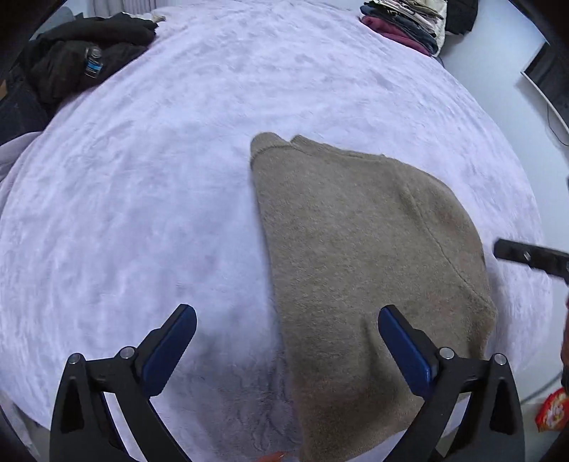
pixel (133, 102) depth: 0.290 metres.
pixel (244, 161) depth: 0.271 metres.
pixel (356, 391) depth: 0.151 metres.
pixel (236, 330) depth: 0.203 metres.
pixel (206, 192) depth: 0.250 metres.
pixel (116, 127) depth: 0.270 metres.
